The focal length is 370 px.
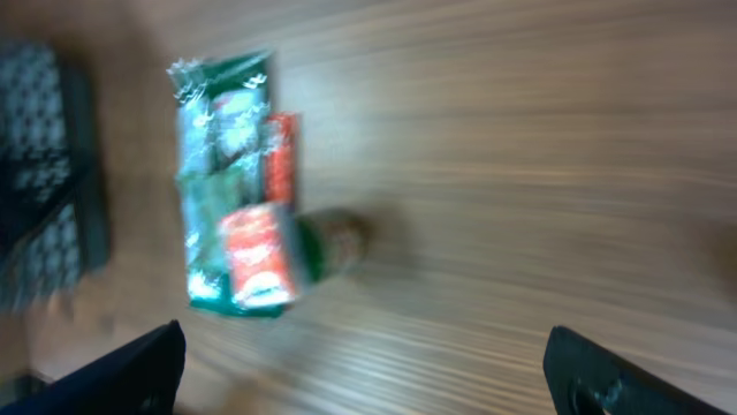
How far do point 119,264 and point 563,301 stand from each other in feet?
1.960

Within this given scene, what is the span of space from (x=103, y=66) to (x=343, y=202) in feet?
1.430

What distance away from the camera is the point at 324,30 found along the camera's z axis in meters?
0.356

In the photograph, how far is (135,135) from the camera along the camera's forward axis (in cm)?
51.2

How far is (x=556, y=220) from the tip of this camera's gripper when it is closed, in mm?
239

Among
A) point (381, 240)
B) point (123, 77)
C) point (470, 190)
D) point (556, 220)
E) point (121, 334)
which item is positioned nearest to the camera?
point (556, 220)

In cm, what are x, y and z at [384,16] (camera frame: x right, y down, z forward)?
(1.7, -16.7, 32.7)

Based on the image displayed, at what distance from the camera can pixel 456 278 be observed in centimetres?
32.4

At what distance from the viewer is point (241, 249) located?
287 mm

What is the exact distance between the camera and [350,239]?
0.338 meters

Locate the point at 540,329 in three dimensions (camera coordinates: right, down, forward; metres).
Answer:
(0.140, 0.098, 0.296)

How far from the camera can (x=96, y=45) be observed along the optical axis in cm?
53.3

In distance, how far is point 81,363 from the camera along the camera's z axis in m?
0.660

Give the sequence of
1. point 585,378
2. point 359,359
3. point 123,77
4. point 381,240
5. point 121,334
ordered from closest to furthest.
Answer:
1. point 585,378
2. point 381,240
3. point 359,359
4. point 123,77
5. point 121,334

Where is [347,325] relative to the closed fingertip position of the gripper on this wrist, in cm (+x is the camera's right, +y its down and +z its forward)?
(-1.8, 8.7, 28.8)

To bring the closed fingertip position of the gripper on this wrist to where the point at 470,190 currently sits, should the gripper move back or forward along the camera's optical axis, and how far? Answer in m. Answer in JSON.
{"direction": "forward", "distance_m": 0.215}

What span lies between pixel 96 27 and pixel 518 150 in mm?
597

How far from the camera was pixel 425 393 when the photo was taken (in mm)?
350

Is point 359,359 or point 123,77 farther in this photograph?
point 123,77

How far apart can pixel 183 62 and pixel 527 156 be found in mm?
407

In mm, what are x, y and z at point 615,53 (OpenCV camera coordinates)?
(172, -105, 254)

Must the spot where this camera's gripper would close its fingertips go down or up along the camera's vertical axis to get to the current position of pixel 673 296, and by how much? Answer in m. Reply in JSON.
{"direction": "down", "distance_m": 0.027}

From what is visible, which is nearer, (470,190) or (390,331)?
(470,190)

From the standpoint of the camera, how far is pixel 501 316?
0.310m

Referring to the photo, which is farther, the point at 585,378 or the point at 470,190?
the point at 470,190

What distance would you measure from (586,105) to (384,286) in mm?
224

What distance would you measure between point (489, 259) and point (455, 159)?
88 millimetres
